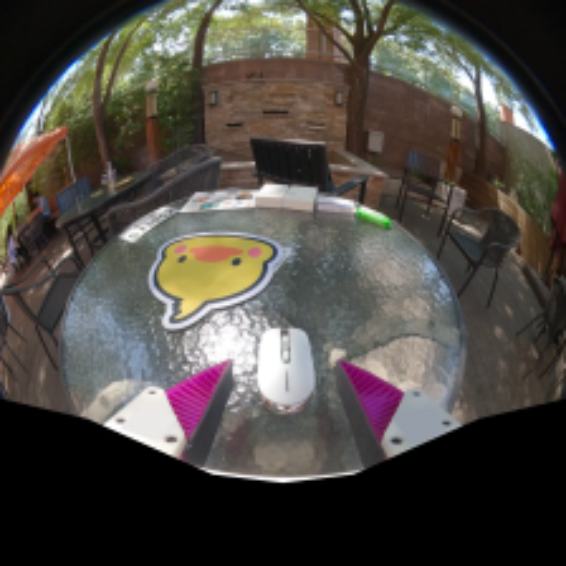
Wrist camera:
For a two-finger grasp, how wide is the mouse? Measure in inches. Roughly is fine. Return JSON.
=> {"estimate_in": 2}
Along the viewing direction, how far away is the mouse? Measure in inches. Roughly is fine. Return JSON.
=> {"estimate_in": 8}
